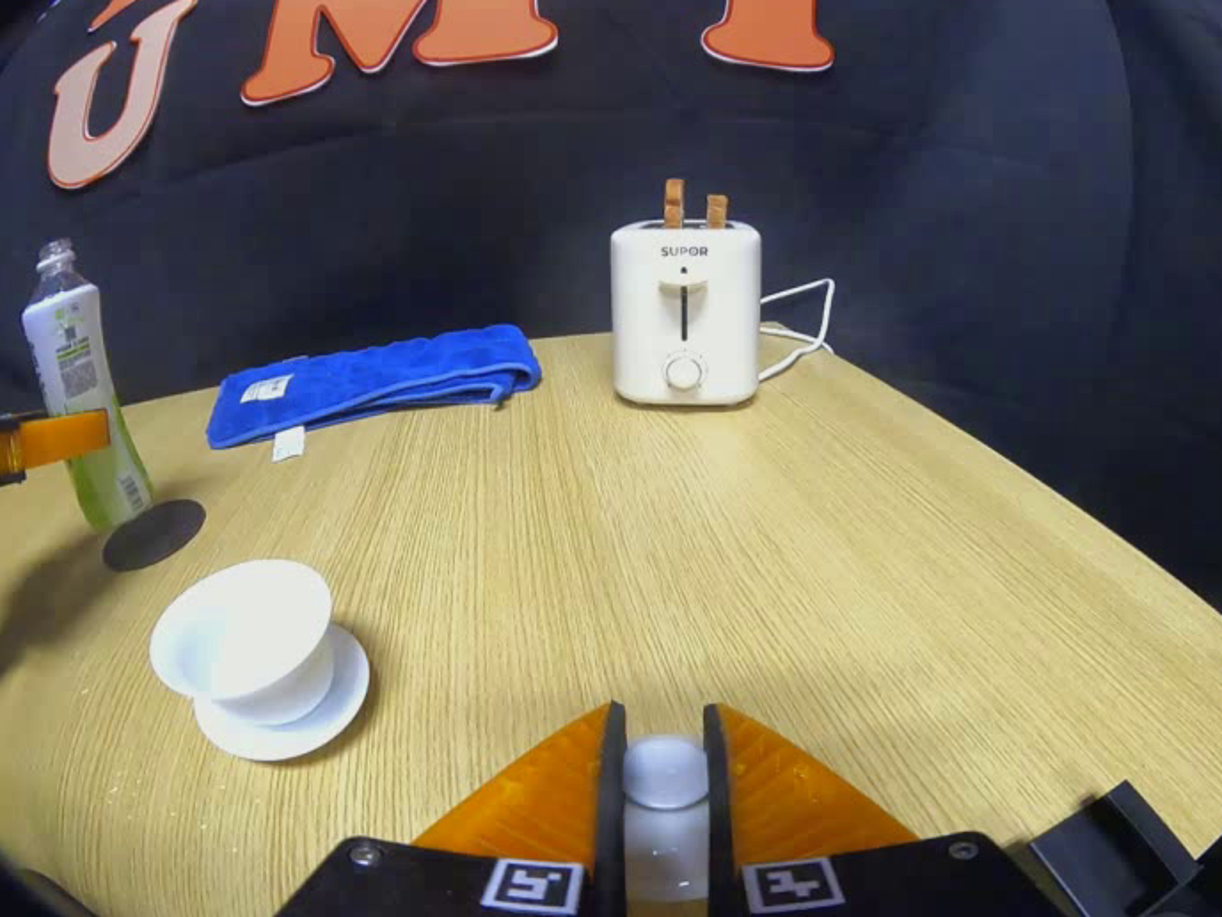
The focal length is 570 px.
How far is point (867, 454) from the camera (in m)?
0.404
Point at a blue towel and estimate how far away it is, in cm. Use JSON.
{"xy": [466, 366], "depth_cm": 52.5}
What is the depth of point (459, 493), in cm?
35.8
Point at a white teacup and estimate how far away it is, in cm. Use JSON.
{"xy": [237, 647], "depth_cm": 17.5}
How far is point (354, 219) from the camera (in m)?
0.528
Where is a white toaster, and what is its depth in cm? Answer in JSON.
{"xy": [688, 269], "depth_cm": 42.6}
